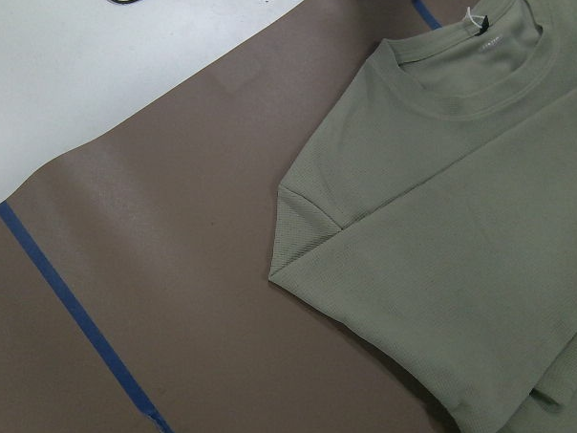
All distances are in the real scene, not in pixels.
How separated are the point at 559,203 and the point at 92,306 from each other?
0.393 m

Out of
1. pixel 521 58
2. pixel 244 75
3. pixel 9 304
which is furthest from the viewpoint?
pixel 521 58

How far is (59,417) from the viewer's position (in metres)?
0.314

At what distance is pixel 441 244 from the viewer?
369mm

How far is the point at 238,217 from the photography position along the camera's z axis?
36.1 cm

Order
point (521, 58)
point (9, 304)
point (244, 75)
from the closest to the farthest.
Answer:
point (9, 304)
point (244, 75)
point (521, 58)

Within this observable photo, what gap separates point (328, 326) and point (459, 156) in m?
0.188

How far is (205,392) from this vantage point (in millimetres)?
326

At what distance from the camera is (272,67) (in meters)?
0.397

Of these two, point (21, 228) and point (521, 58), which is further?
point (521, 58)

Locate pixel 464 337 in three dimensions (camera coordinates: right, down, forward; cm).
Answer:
(13.8, 9.5, 35.0)

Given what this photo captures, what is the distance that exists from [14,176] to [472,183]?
17.66 inches

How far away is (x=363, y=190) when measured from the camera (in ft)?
1.231

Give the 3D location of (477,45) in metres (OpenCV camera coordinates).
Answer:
(0.176, -0.159, 0.418)

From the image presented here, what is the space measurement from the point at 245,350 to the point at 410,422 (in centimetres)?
13.5

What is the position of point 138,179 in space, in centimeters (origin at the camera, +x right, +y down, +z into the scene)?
(-12.3, -3.0, 36.1)

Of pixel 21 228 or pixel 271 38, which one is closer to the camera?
pixel 21 228

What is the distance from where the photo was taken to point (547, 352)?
1.141 ft

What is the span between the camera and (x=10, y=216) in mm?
345

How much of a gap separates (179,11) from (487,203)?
15.87 inches

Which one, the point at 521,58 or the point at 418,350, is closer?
the point at 418,350

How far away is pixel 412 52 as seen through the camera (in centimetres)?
41.2

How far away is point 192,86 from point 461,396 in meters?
0.331
